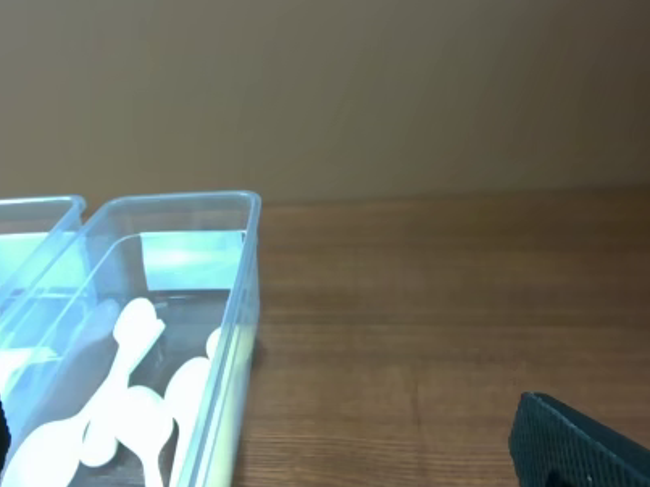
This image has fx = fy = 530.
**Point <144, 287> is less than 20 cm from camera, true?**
No

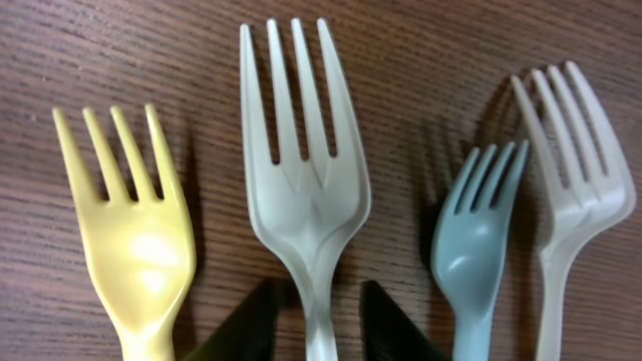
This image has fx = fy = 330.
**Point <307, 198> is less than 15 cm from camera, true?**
Yes

